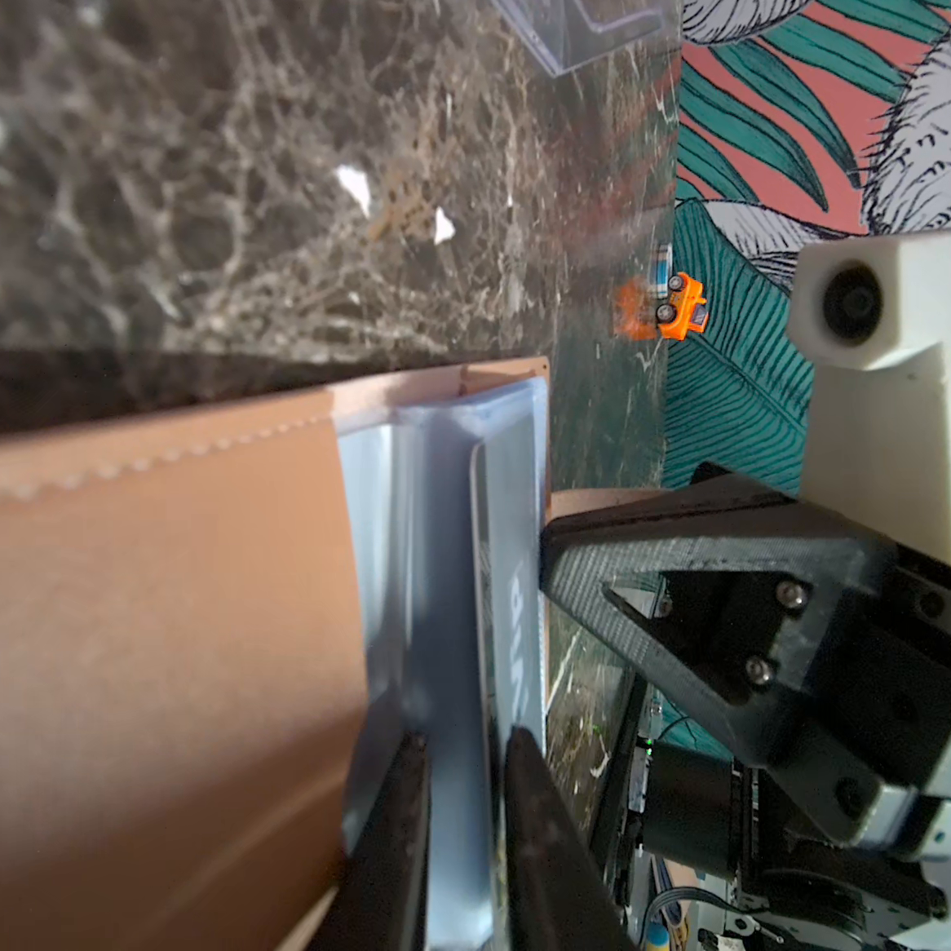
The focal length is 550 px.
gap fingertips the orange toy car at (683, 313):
391 mm.
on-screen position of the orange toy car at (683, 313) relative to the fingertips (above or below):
Above.
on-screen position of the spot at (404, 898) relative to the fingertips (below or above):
Below.
